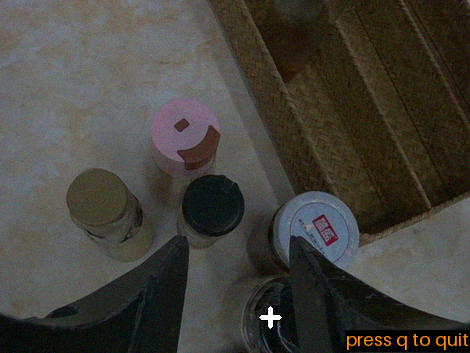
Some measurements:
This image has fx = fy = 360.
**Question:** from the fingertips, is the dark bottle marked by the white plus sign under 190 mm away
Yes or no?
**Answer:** Yes

